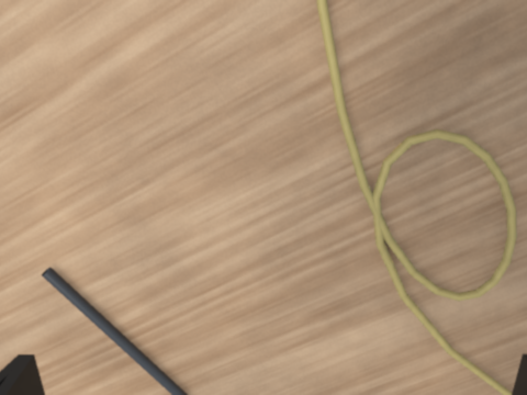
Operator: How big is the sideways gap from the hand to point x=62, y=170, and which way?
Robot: 9.1 centimetres left.
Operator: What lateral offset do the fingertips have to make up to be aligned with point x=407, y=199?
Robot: 5.7 centimetres right.
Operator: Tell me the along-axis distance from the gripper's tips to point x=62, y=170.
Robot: 11.9 centimetres.
